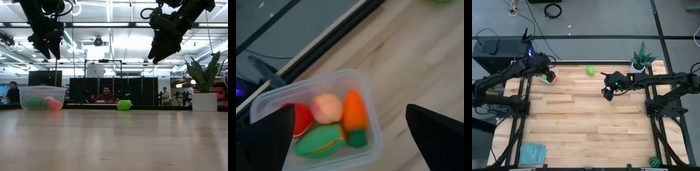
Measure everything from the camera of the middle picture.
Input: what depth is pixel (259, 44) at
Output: The range from the camera to pixel (259, 44) is 136.8 cm.
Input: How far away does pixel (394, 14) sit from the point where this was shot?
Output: Pixel (394, 14) lies at roughly 33.9 cm from the camera.
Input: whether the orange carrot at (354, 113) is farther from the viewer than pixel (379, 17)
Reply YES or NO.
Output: NO
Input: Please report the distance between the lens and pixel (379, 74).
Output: Pixel (379, 74) is at a depth of 31.4 cm.
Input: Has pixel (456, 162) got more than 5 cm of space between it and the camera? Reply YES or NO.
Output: YES
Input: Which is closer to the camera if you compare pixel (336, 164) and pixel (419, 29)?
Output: Out of pixel (336, 164) and pixel (419, 29), closest to the camera is pixel (336, 164).
